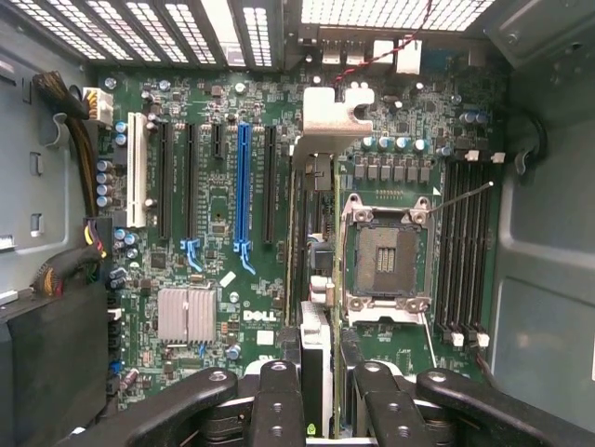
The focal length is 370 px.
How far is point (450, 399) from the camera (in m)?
0.094
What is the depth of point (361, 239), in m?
0.293
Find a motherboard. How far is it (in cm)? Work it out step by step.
Location: (224, 239)
Opposite edges: (114, 239), (497, 221)
Apparent span = sqrt((497 - 114)^2 + (239 - 221)^2) = 383 px
True span ≈ 30.6 cm
Distance from the camera = focal length * true span / apparent span = 370 * 30.6 / 383 = 29.6 cm
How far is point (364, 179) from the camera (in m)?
0.291
